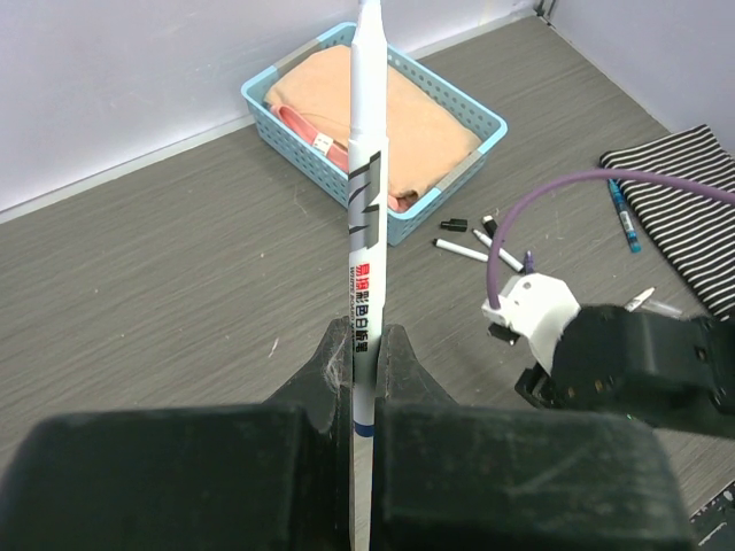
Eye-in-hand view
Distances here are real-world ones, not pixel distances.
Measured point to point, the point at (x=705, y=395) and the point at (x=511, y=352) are 29.0 centimeters apart.
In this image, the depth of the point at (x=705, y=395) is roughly 23.1 centimeters.
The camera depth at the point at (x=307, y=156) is 56.8 centimeters.
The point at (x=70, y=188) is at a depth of 60.7 centimeters.
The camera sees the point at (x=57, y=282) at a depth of 54.2 centimeters.
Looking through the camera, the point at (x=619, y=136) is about 67.7 centimeters away.
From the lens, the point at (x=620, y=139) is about 67.4 centimeters away.
